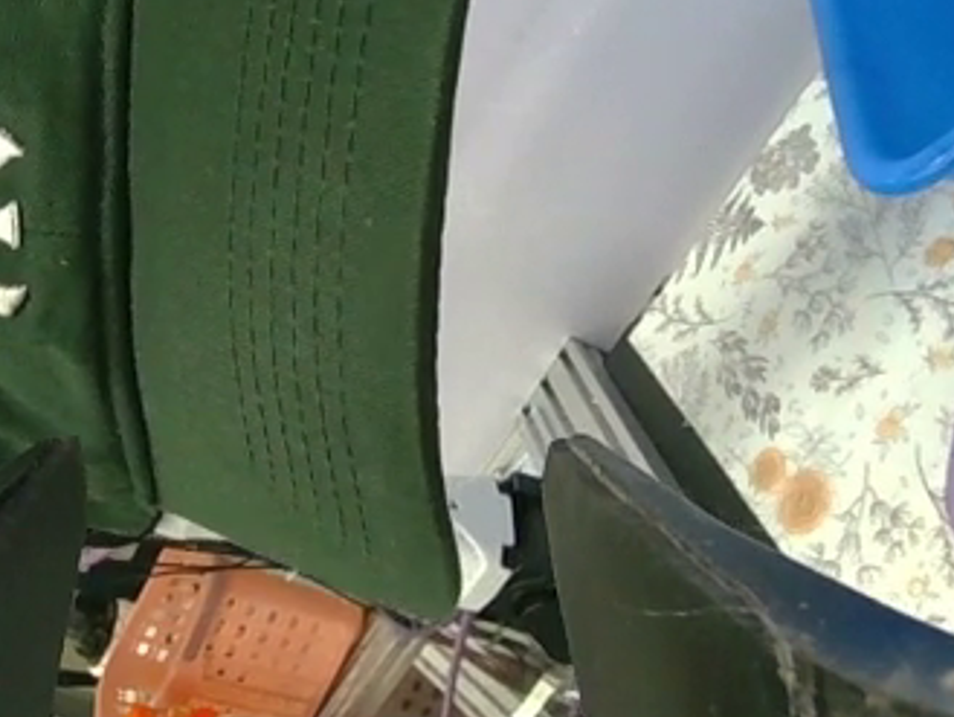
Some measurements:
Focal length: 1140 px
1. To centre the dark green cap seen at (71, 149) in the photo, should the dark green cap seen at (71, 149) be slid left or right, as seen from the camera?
right
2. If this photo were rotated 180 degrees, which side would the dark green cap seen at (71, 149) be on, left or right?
right
